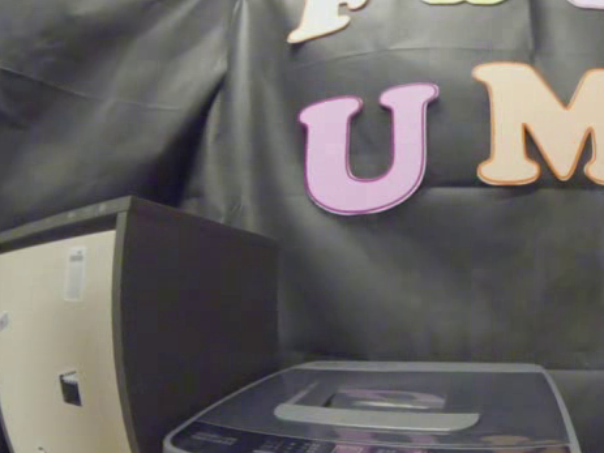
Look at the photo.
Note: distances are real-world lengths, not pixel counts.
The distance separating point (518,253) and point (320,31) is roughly 31.6 in.
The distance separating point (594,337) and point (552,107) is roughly 19.5 in.
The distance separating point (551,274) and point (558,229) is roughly 3.6 in.
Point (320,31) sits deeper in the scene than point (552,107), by 12.8 in.
